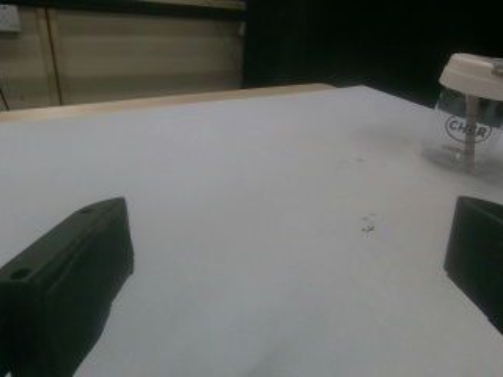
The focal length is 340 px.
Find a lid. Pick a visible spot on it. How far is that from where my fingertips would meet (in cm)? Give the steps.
Where the fingertips would meet: at (283, 211), depth ≈ 11.4 cm
Lid: at (495, 79), depth ≈ 32.1 cm
Forward = object depth - fingertip depth = 32.1 - 11.4 = 20.7 cm
Right of the fingertips ≈ 21.9 cm
Down from the fingertips ≈ -11.1 cm
Distance = √(forward² + right² + down²) = √(20.7² + 21.9² + (-11.1)²) = 32.1 cm
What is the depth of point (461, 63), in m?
0.335
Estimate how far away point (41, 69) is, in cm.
127.4
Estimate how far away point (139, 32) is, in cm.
144.9
